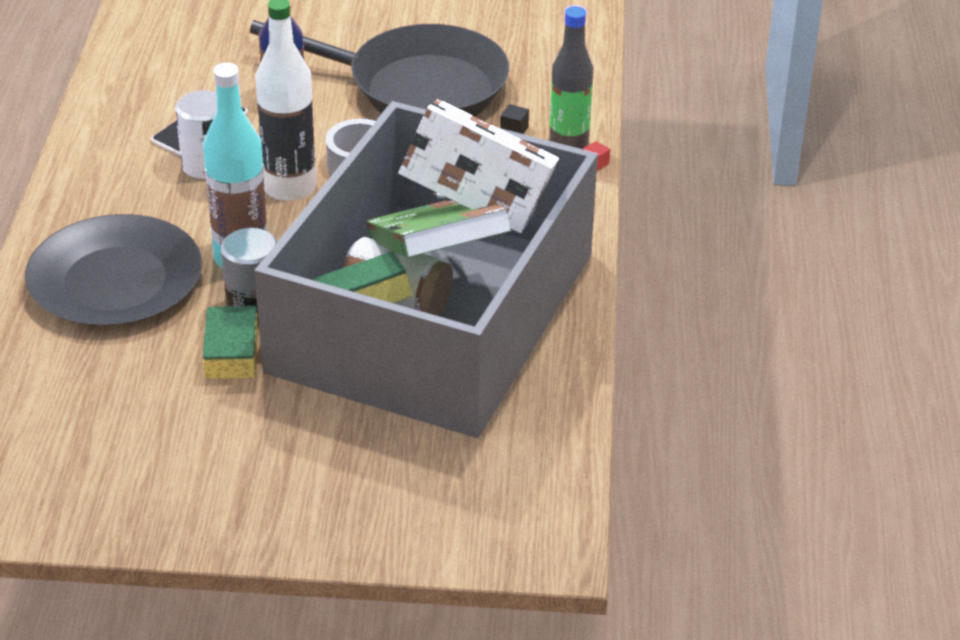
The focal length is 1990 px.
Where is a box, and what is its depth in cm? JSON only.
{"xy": [477, 163], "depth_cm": 253.6}
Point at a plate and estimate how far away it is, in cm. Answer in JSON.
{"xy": [113, 269], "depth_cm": 270.3}
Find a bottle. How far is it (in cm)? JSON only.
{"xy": [572, 85], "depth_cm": 283.5}
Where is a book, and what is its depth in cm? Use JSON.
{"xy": [436, 227], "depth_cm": 247.7}
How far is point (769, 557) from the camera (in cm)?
338.4
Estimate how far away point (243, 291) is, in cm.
258.4
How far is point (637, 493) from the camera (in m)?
3.496
